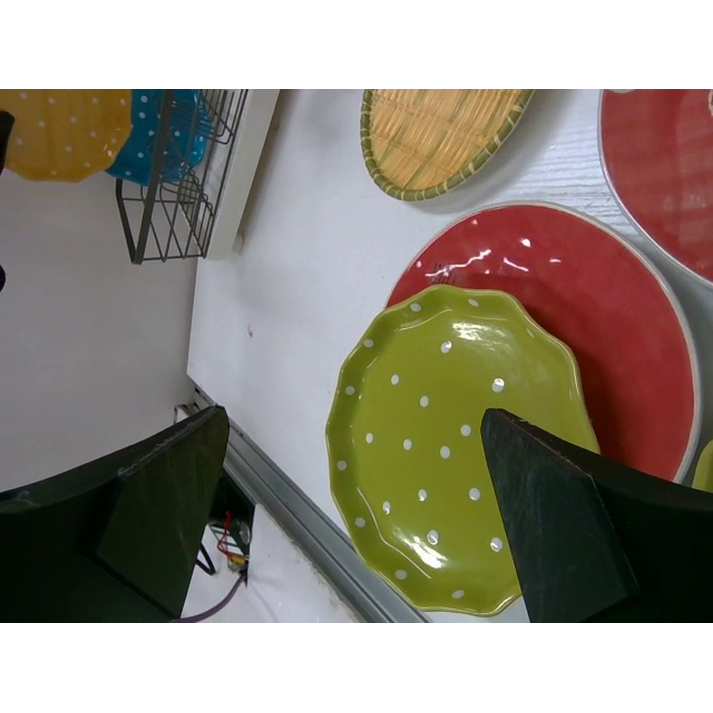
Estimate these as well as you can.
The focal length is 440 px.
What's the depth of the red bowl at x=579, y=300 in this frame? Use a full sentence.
The picture puts the red bowl at x=579, y=300 at a depth of 0.227 meters.
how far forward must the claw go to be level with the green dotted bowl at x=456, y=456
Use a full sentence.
Only counting the approach direction, the green dotted bowl at x=456, y=456 is forward of the fingertip plane by 0.046 meters.
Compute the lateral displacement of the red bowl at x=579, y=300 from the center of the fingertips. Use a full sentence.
The left-right offset of the red bowl at x=579, y=300 with respect to the end effector is 0.117 meters right.
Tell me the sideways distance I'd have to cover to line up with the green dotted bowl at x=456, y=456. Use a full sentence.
The side-to-side move that centers the gripper on the green dotted bowl at x=456, y=456 is 0.063 meters right.
